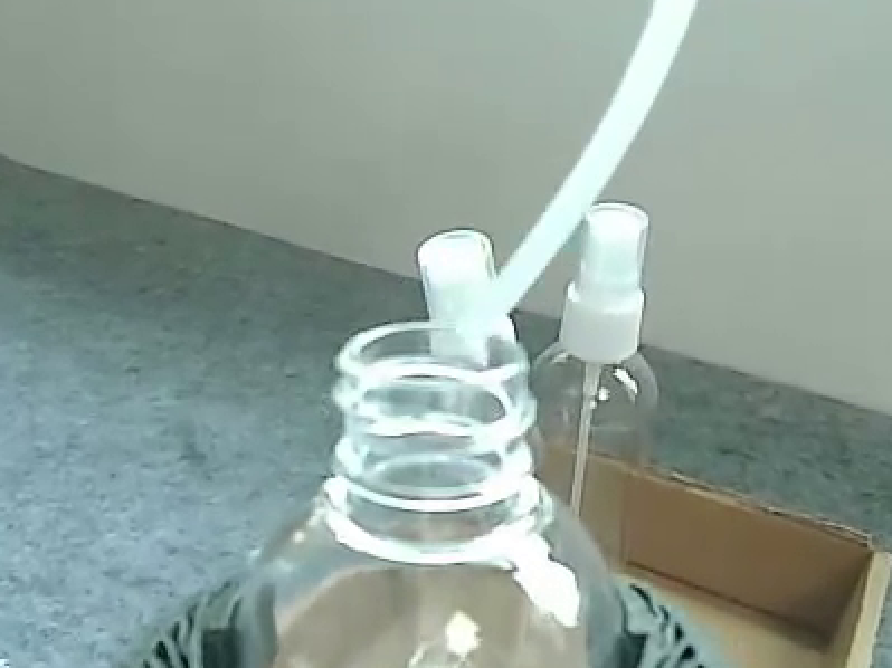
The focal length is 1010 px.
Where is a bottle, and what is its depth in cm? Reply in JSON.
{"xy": [430, 622], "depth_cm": 10.6}
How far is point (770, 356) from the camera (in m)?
0.485
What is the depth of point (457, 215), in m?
0.530
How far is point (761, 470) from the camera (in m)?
0.423
